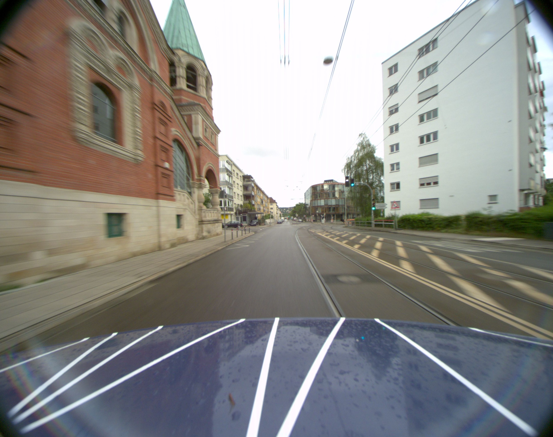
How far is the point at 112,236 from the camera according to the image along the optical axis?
7.95 meters

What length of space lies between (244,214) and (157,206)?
48320 mm

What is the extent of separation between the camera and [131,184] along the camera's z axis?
846 centimetres

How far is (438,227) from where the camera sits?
16.2 meters

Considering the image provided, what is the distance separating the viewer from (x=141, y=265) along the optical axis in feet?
24.6

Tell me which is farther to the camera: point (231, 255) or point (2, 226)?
point (231, 255)

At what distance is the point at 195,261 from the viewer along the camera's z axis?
8.17 metres

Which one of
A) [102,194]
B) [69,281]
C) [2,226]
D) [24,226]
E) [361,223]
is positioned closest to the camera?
[2,226]

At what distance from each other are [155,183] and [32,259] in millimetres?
5694

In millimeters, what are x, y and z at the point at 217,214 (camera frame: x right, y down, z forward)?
(-5762, -593, 18732)

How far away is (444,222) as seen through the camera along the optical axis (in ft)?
51.7

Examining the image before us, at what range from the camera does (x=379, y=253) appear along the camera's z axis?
8968 millimetres

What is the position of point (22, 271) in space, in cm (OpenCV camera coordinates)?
(-628, 125, 478)

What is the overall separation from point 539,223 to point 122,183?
1999 centimetres

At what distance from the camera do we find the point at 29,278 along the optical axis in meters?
4.91

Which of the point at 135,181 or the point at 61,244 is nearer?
the point at 61,244

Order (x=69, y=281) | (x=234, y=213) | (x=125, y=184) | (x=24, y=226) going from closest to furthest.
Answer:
(x=24, y=226)
(x=69, y=281)
(x=125, y=184)
(x=234, y=213)

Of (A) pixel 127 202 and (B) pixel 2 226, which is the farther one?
(A) pixel 127 202

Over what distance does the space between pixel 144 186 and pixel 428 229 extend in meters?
21.6

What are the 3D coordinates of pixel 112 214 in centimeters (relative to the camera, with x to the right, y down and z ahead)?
(-635, -23, 747)

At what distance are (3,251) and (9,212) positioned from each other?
90 centimetres

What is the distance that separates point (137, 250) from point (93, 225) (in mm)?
2252

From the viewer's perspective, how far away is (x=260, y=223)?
5075 centimetres
